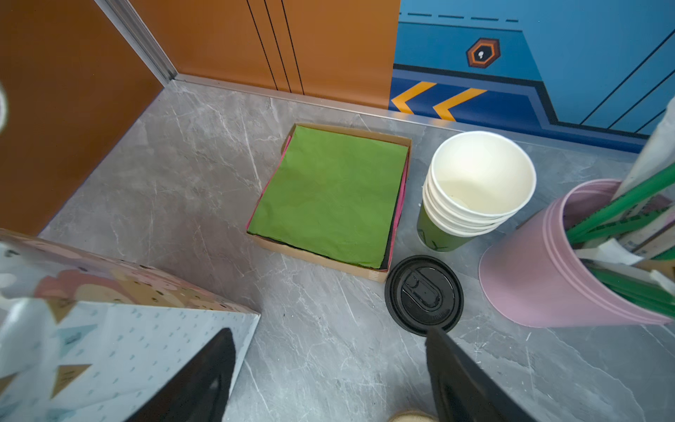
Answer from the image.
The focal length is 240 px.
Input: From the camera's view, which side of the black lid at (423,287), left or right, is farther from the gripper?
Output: right
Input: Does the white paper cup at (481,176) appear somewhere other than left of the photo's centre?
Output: yes
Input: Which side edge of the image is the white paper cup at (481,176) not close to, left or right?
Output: left
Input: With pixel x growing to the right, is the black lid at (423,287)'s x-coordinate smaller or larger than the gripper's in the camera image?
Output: larger
